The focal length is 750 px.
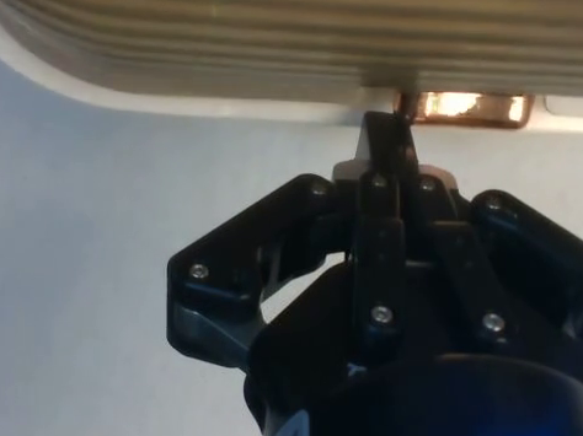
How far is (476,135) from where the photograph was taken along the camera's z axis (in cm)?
42.4

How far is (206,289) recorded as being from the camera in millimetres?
154

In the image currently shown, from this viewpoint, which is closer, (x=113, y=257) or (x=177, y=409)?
(x=113, y=257)

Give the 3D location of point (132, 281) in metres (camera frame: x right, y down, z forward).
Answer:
(-0.096, 0.039, 0.449)

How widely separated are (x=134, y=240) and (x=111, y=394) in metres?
0.113

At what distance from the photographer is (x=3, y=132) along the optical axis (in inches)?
16.10

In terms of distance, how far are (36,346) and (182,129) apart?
0.171 m

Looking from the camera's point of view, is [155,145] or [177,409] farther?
[177,409]

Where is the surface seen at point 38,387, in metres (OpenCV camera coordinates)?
(-0.162, 0.109, 0.474)

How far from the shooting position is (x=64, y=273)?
17.47 inches

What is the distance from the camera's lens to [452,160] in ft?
1.410

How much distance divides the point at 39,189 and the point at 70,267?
0.166ft

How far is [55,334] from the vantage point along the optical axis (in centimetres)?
46.0

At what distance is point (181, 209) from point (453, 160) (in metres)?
0.158

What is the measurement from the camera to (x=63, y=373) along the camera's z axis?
1.546 ft

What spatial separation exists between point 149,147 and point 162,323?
114 mm

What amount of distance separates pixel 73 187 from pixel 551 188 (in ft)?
0.901

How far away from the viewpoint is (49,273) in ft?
1.454

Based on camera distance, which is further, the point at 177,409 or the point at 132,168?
the point at 177,409

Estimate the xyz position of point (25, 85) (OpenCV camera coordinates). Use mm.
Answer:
(-141, -70, 399)

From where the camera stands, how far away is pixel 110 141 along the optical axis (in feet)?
1.359
